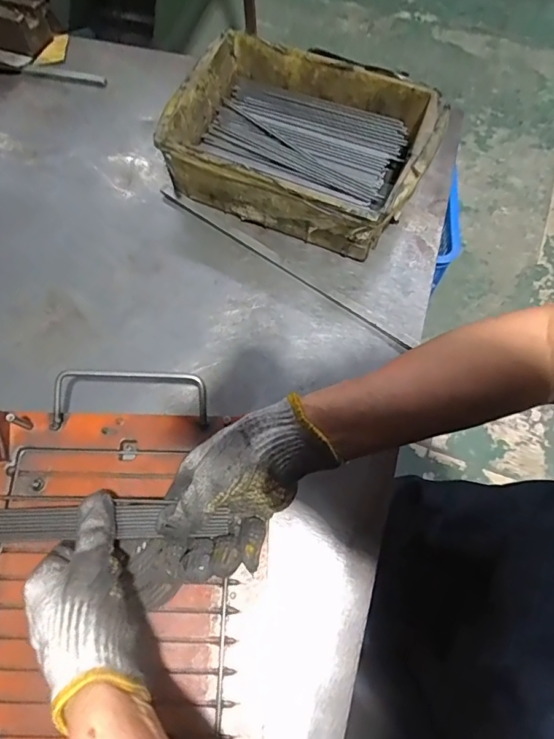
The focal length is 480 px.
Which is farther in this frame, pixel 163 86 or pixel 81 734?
pixel 163 86

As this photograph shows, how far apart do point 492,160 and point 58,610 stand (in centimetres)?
157.2

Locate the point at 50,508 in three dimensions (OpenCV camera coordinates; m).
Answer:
(-0.185, 0.113, 0.389)

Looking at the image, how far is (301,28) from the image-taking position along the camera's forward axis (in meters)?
1.628

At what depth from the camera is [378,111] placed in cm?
49.8

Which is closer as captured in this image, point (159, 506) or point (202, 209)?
point (159, 506)

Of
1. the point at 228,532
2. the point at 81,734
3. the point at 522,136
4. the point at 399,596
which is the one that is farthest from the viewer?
the point at 522,136

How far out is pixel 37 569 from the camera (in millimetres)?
324

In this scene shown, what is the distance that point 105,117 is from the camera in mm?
574

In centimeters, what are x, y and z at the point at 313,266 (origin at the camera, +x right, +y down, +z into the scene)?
(3.7, -10.4, 48.2)

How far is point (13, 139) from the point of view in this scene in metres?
0.581

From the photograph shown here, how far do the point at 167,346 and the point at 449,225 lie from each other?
75.4 centimetres

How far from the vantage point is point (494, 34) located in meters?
1.568

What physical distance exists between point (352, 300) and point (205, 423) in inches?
7.34

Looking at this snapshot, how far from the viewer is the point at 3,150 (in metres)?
0.578

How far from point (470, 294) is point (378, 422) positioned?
3.471 feet

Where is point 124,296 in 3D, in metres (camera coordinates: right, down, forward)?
(-0.154, -0.074, 0.481)

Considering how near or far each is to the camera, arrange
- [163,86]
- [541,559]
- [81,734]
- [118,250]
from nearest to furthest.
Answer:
[81,734] < [541,559] < [118,250] < [163,86]

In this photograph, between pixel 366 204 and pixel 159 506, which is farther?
pixel 366 204

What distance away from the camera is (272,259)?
0.485 metres

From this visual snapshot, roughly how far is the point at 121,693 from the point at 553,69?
200.2 cm

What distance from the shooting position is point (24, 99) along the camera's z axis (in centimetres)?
59.4

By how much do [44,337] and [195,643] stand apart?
1.001ft
